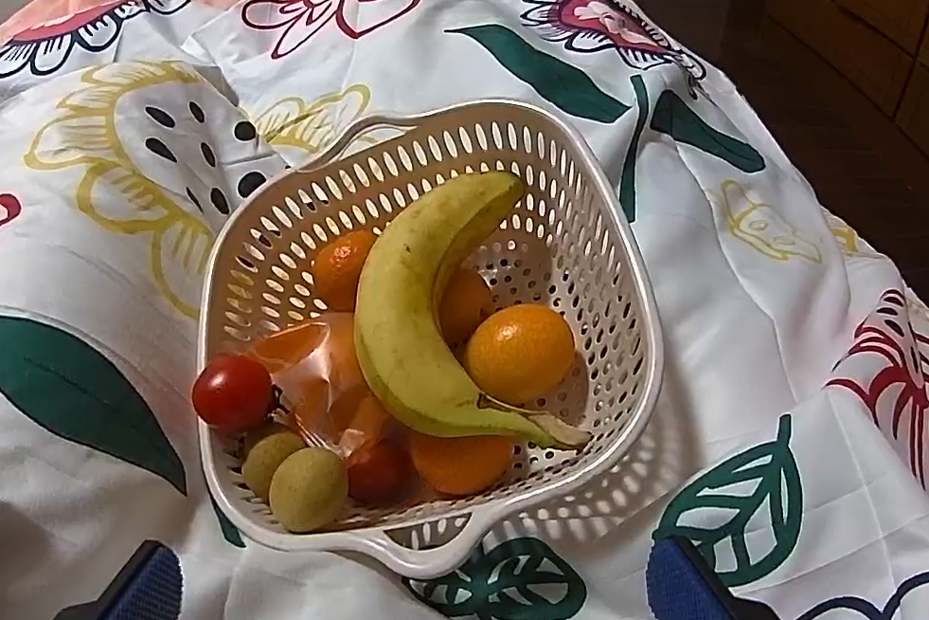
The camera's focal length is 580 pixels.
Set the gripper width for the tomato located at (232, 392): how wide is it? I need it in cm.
2.9cm
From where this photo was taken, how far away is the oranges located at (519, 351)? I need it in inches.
8.7in
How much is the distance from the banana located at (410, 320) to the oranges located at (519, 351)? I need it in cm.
4.6cm
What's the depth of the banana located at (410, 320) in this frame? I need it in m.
0.202m
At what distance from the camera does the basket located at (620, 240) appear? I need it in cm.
17.7cm
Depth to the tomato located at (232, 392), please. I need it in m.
0.198m
